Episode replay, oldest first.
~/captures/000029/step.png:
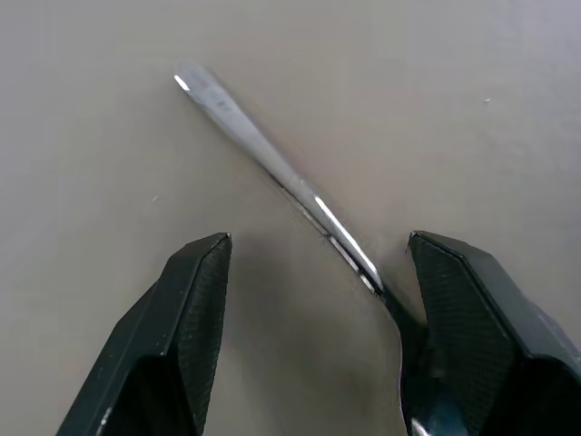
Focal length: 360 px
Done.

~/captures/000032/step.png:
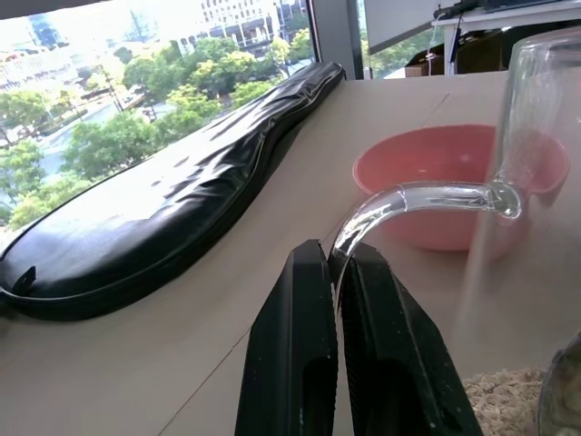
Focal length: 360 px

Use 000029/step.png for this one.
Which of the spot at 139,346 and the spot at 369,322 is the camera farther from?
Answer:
spot at 369,322
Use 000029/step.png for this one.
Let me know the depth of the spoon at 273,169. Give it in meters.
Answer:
0.108
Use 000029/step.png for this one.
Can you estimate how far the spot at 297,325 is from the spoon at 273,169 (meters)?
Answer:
0.046
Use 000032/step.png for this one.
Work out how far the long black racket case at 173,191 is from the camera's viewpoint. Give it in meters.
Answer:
0.332
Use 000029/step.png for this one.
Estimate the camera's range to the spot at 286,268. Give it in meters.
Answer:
0.103
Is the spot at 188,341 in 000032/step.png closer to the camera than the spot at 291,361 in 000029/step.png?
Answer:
no
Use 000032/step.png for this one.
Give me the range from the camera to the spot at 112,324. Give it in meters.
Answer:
0.247
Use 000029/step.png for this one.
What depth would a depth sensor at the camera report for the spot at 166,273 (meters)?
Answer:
0.073
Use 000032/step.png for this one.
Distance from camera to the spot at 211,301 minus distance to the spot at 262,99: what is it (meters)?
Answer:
-0.280
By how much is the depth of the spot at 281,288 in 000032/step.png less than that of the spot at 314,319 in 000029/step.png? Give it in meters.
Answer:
0.025
